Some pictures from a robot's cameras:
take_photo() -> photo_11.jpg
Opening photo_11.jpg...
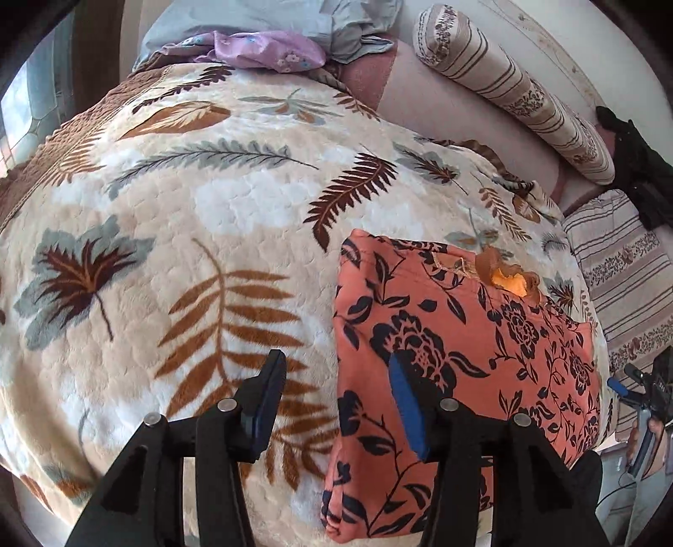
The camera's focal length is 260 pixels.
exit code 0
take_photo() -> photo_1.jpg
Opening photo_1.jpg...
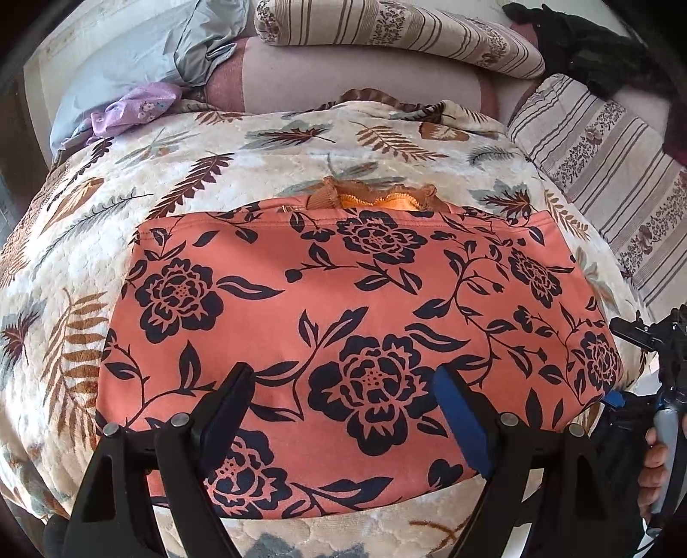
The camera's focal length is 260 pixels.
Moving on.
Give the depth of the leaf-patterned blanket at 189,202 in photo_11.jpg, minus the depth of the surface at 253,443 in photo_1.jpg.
8.4 centimeters.
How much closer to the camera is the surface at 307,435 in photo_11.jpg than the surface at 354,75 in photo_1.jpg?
29.9 centimeters.
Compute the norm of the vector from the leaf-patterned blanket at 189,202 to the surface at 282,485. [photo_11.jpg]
23.8 centimeters.
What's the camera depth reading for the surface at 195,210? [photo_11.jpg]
20.0 centimeters.
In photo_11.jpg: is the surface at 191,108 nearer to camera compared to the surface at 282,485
No.
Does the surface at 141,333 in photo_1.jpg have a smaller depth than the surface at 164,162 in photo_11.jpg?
Yes.
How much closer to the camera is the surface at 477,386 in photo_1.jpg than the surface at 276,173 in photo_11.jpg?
11.7 centimeters.
